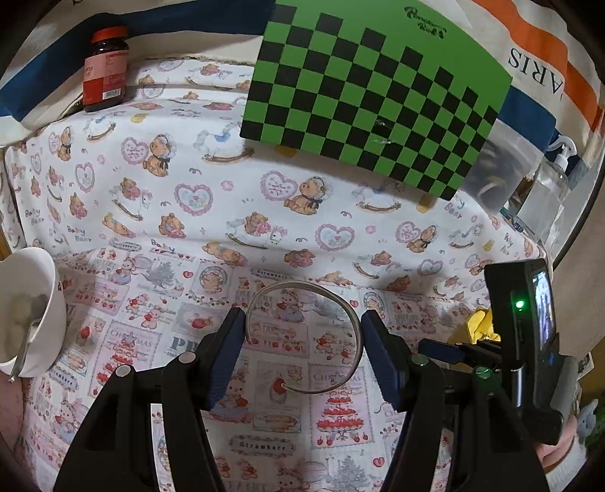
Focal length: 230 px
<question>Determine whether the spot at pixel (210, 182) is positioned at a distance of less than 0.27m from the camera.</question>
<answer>Yes.</answer>
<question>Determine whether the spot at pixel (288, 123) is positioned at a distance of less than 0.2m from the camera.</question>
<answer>Yes.</answer>
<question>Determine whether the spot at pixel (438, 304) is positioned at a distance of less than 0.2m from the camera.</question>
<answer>No.</answer>
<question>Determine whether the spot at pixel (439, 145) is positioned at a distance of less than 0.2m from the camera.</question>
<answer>Yes.</answer>
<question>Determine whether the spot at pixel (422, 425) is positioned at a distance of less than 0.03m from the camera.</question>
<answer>No.</answer>
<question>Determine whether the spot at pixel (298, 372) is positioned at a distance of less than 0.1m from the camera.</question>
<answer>No.</answer>
